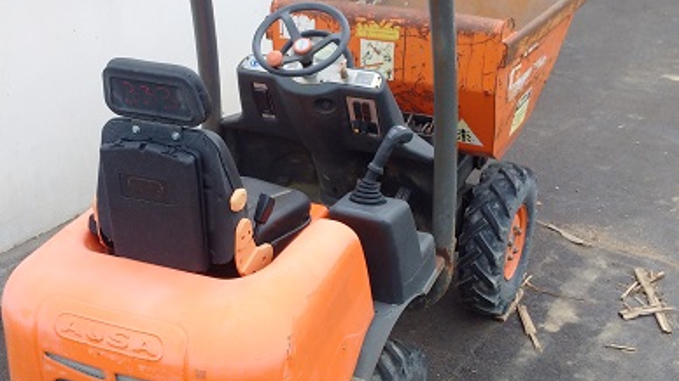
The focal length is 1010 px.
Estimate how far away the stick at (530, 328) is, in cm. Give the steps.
Edge pixels: (518, 302), (538, 351)
Real size ≈ 23.4 cm
Apparent size = √((538 - 518)² + (351 - 302)²) = 53 px
Distance from the camera = focal length × real size / apparent size = 1010 × 23.4 / 53 = 445.9 cm
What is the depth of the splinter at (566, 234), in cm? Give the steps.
Edge pixels: (540, 223), (590, 247)
Real size ≈ 28.6 cm
Apparent size = √((590 - 540)² + (247 - 223)²) = 55 px
Distance from the camera = focal length × real size / apparent size = 1010 × 28.6 / 55 = 525.2 cm
